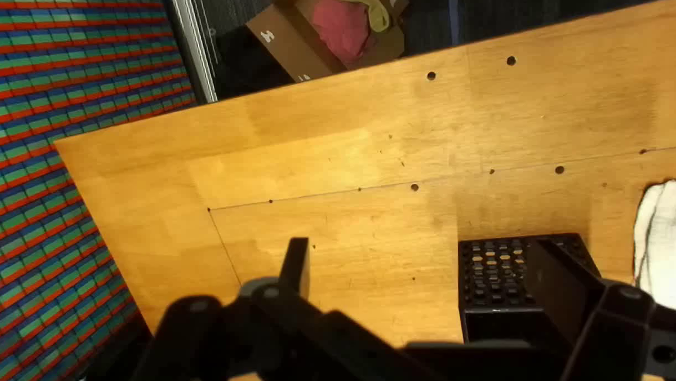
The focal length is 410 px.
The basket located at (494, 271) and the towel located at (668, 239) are 0.182m apart.
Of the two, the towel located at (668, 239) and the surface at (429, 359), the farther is the towel located at (668, 239).
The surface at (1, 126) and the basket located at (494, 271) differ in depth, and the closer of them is the basket located at (494, 271).
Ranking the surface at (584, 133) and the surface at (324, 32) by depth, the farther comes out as the surface at (324, 32).
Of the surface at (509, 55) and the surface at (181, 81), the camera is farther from the surface at (181, 81).
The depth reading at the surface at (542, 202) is 0.463m.
